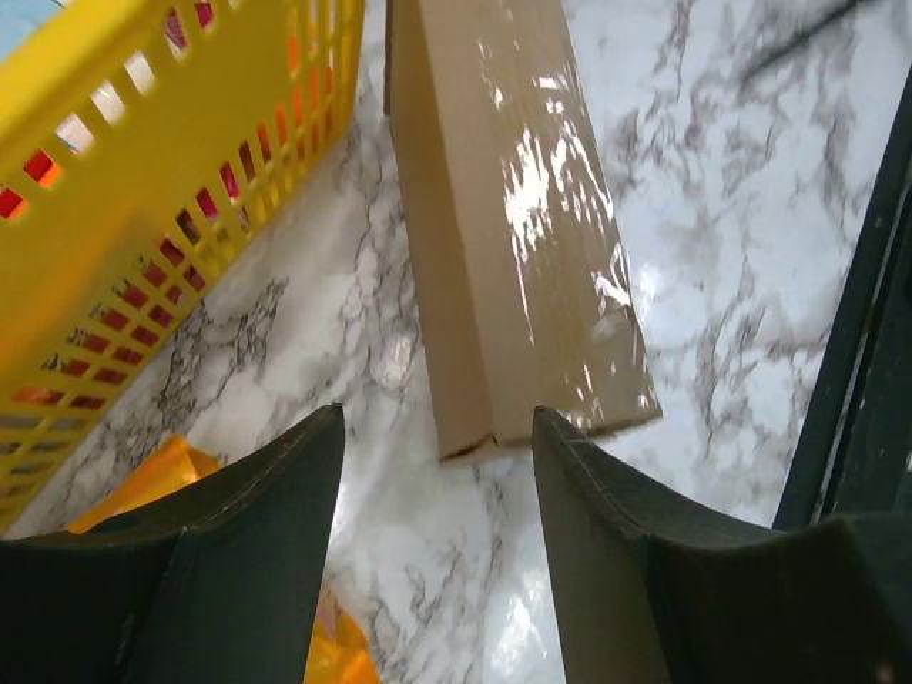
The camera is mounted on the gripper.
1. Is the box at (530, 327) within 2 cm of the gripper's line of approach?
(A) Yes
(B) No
(B) No
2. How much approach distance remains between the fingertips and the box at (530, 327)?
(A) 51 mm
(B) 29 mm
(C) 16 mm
(A) 51 mm
